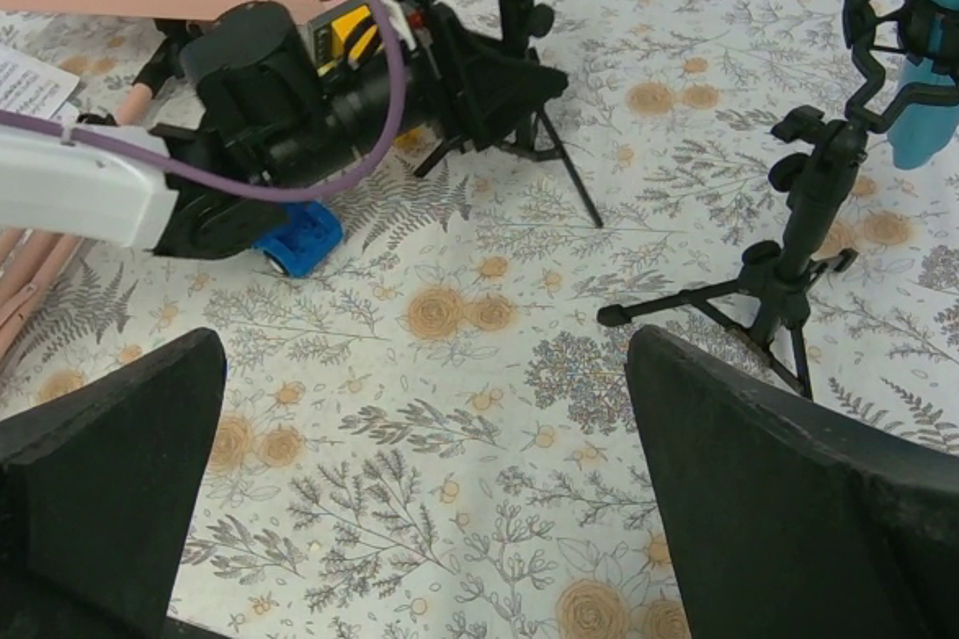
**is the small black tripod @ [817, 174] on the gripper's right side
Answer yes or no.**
Yes.

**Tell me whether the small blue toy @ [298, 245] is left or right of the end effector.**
left

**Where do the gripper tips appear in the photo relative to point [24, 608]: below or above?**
Above.

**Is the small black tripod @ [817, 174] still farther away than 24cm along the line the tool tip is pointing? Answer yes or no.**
No.

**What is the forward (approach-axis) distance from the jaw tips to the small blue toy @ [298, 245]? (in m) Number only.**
0.27

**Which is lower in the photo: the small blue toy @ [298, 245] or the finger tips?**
The finger tips.

